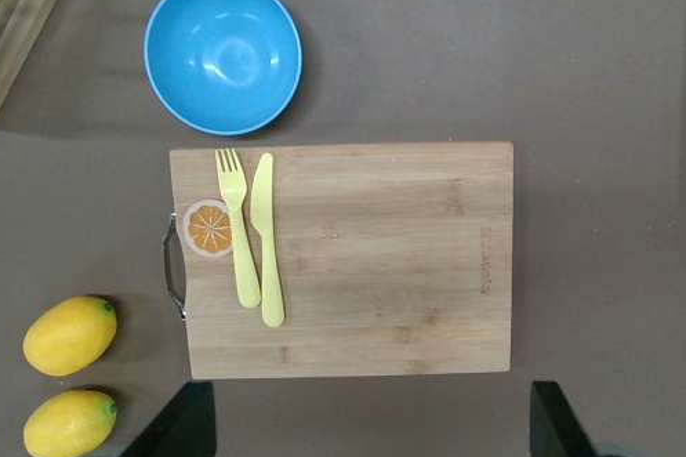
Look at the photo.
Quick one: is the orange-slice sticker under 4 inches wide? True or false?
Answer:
True
